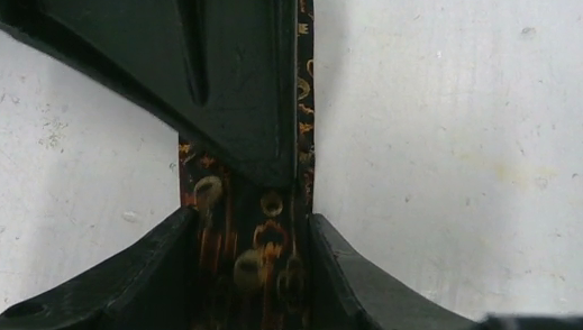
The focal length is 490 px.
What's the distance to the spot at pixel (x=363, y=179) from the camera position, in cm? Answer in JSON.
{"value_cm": 15.8}
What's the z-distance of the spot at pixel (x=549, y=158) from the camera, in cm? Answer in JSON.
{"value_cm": 15.8}
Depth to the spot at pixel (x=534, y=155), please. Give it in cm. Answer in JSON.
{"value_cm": 15.9}
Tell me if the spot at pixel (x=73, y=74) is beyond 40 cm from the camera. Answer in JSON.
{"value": false}
